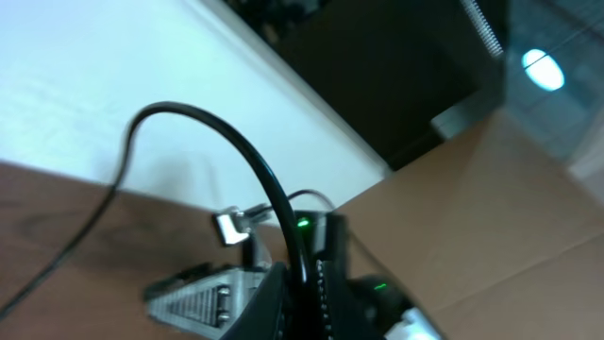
**From the camera, how far is the point at (x=101, y=28)?
A. 57 cm B. 36 cm C. 23 cm**
B.

**Which is further off, the point at (x=302, y=66) or the point at (x=585, y=27)?
A. the point at (x=302, y=66) B. the point at (x=585, y=27)**
B.

**Depth estimate for the point at (x=192, y=194), please.
A. 69 cm B. 108 cm**
A.

**Could you estimate how far the point at (x=540, y=295) is from the camera?
A. 38 cm B. 75 cm**
B.

**Judging from the image, how far is the point at (x=302, y=66) from the point at (x=383, y=63)?
A. 36 cm B. 20 cm**
B.

**For the log: distance between the point at (x=585, y=27) and the point at (x=540, y=295)?
A. 60 cm B. 121 cm C. 15 cm D. 30 cm**
B.

**nearer the camera? the point at (x=383, y=63) or the point at (x=356, y=319)
A. the point at (x=383, y=63) B. the point at (x=356, y=319)**
B.

